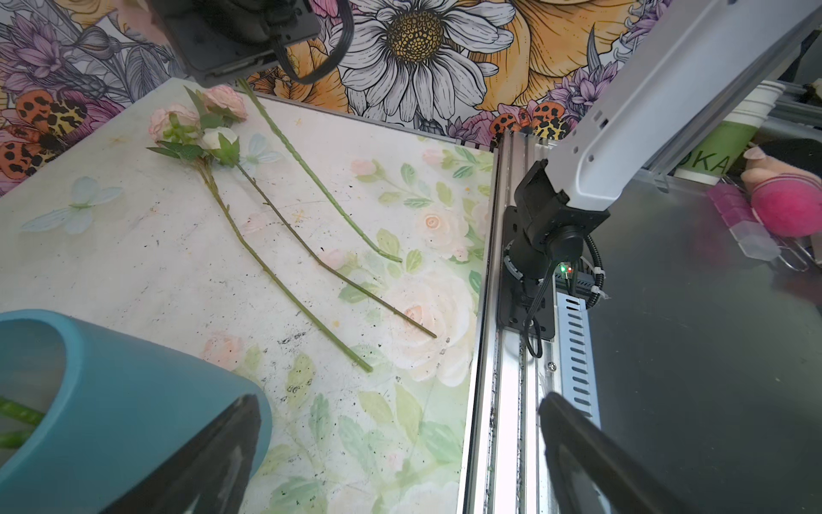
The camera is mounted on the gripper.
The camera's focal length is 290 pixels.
Is the stem located at [332, 200] to the gripper's left or to its right?
left
how far ahead along the gripper direction is the blue vase
In inches, please.
1.1
How far do I shift left or right to line up with the blue vase in inches?
left 4.9
If the hand keeps moving straight where it points, how far until the fingertips are level with the stem located at [332, 200] in inches?
15.1
